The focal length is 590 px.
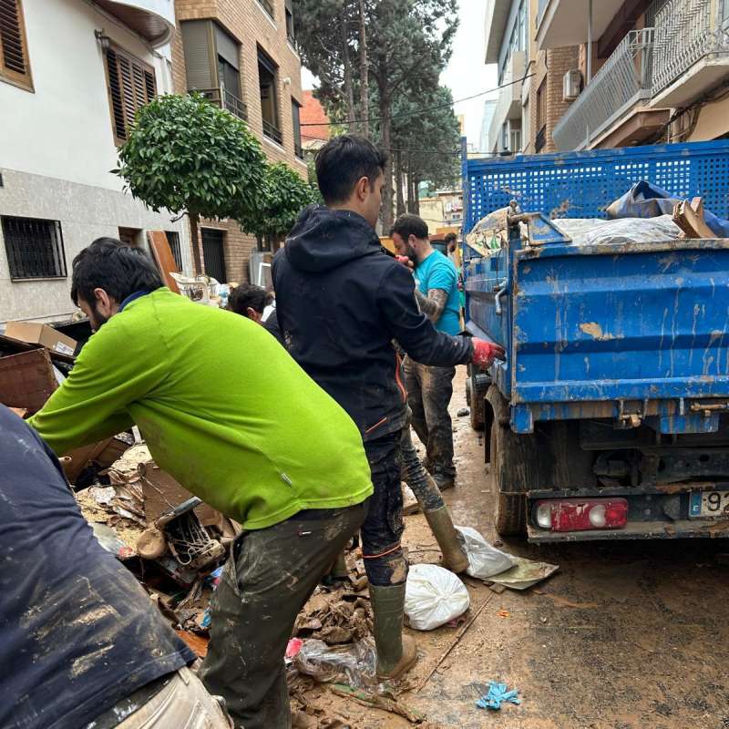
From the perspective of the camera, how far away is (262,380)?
1619mm

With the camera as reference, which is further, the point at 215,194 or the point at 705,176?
the point at 215,194

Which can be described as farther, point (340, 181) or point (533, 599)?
point (533, 599)

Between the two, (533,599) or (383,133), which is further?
(383,133)

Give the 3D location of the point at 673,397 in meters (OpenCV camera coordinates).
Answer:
(1.29, 0.14, 2.46)

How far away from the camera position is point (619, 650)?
2.65 metres

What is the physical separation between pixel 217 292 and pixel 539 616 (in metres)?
7.79

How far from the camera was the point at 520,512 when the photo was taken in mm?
3443

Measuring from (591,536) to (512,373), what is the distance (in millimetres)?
952

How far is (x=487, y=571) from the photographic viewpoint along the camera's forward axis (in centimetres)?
330

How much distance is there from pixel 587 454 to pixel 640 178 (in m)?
2.81

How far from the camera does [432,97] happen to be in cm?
2802

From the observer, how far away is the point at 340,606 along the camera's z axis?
303 cm

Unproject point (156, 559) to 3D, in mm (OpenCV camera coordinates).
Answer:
(-1102, 1035, 3117)

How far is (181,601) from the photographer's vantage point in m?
3.10

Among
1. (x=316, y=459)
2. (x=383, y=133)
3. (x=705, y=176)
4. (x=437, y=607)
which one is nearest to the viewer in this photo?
(x=316, y=459)

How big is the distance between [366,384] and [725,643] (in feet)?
6.64

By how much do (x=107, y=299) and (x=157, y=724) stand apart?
111cm

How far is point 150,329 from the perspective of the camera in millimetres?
1538

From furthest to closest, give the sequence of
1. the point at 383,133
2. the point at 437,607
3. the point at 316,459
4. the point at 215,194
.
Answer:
1. the point at 383,133
2. the point at 215,194
3. the point at 437,607
4. the point at 316,459

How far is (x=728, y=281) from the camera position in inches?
95.0

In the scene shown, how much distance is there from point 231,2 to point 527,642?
1486 cm

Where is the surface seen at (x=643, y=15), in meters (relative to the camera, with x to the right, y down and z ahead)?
(5.40, -6.76, 11.39)
